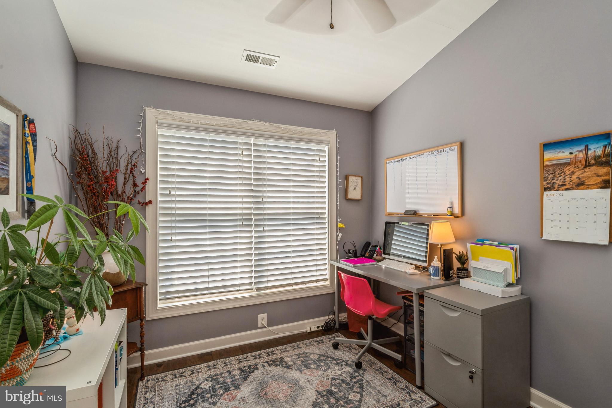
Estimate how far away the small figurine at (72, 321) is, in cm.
127.7
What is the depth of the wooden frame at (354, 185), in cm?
317.4
